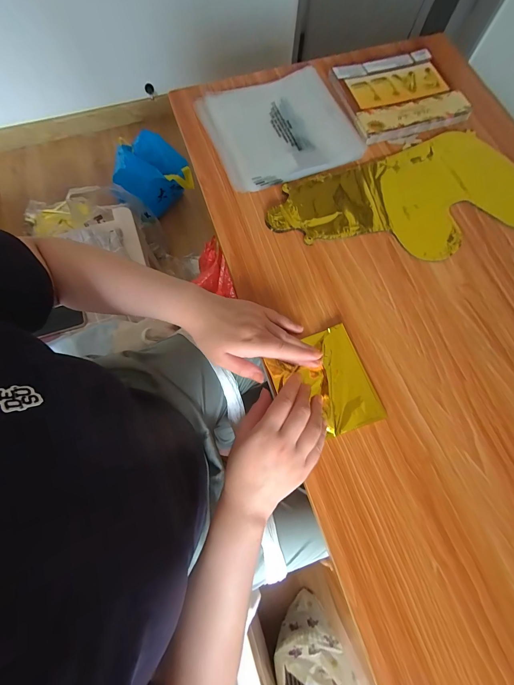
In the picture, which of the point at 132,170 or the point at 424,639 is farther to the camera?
the point at 132,170

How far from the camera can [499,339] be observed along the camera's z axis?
36.4 centimetres

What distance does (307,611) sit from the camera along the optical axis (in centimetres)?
84.6

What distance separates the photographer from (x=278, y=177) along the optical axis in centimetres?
42.6

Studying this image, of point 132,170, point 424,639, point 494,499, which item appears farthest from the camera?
point 132,170

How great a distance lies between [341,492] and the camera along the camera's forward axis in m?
0.308

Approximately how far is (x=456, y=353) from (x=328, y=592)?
93.2 centimetres

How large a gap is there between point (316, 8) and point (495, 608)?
1.876 metres

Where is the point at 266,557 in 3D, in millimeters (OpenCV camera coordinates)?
(16, 351, 450)

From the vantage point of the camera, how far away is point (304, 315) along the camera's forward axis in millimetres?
370

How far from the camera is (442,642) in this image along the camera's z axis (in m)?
0.273

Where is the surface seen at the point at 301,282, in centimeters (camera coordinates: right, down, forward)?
(6.1, -8.3, 38.0)

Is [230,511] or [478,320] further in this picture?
[478,320]

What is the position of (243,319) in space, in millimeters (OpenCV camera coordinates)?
(-16, -27, 327)

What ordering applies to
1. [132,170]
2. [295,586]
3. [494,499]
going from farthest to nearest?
1. [132,170]
2. [295,586]
3. [494,499]

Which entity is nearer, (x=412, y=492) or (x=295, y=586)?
(x=412, y=492)

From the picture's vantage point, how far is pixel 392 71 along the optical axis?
47.5 cm

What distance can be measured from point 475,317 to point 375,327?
0.462ft

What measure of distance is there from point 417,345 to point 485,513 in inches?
7.71

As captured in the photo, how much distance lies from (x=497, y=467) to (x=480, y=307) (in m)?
0.203

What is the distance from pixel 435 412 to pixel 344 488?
14.4 centimetres

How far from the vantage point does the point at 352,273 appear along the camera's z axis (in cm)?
38.0

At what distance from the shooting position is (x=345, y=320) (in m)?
0.366
